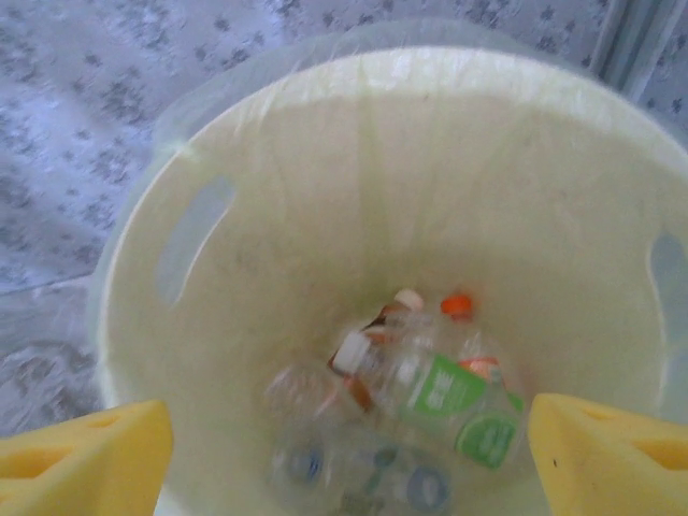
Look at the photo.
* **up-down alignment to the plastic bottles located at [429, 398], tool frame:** 14.9 cm down
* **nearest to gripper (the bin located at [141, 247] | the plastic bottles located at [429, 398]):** the bin
